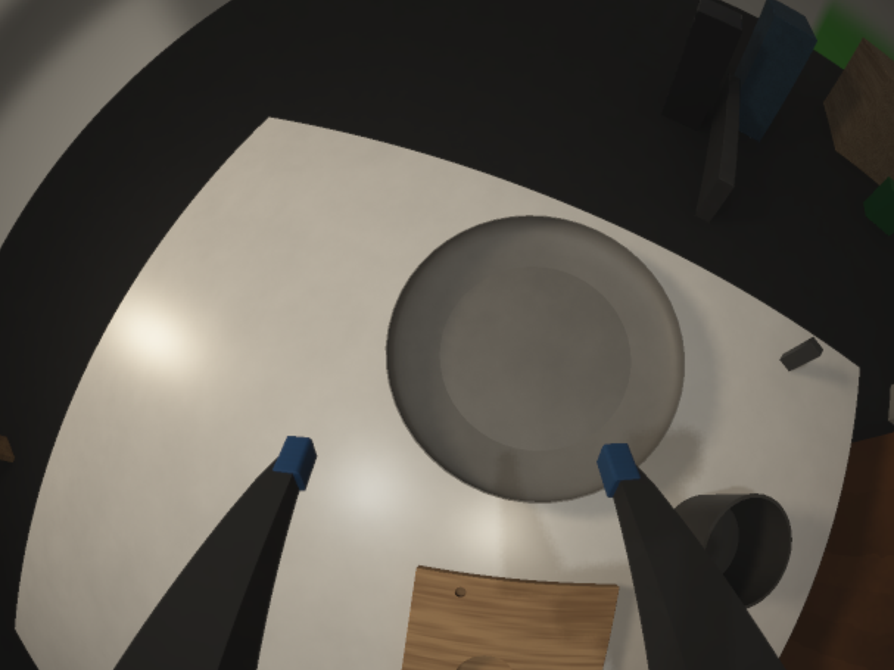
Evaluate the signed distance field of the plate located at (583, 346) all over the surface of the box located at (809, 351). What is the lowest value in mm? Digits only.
141

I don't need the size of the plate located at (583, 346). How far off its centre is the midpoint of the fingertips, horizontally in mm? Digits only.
119

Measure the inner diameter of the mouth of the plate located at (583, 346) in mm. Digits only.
262

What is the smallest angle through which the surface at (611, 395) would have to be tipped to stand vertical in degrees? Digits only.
90

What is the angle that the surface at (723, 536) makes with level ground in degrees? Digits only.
0

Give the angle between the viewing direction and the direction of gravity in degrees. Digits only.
22

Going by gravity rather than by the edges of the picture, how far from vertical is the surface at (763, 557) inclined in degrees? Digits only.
0

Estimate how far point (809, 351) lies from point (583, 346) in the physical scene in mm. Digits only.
240

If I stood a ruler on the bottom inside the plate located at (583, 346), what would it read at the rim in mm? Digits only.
27

